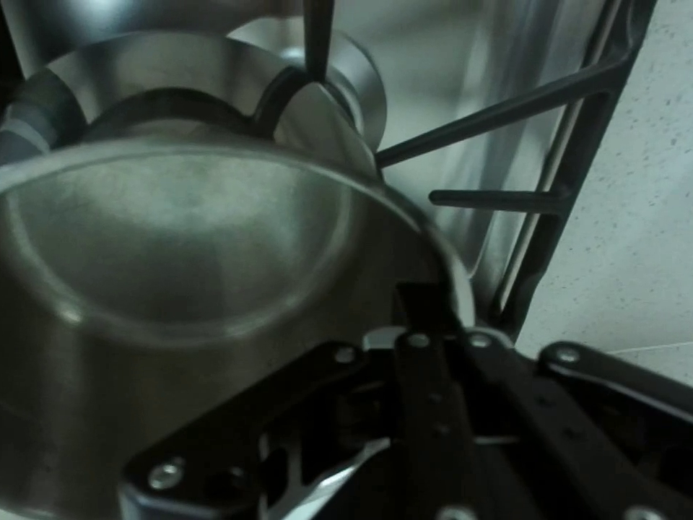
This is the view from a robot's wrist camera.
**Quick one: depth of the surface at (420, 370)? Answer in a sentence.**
In camera coordinates, the surface at (420, 370) has a depth of 111mm.

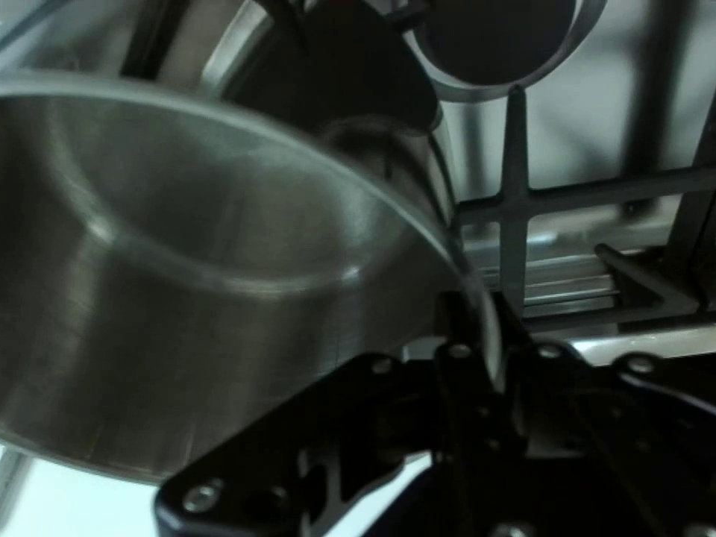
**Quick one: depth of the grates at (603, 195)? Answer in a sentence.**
In camera coordinates, the grates at (603, 195) has a depth of 246mm.

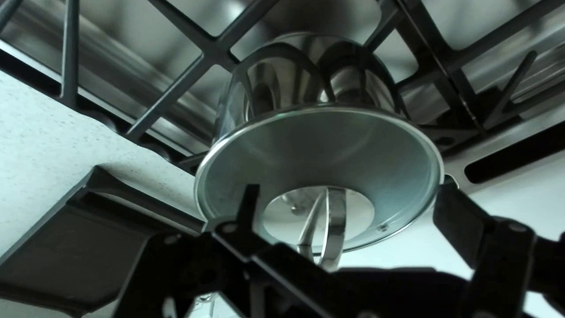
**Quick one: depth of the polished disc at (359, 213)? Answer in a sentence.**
In camera coordinates, the polished disc at (359, 213) has a depth of 247mm.

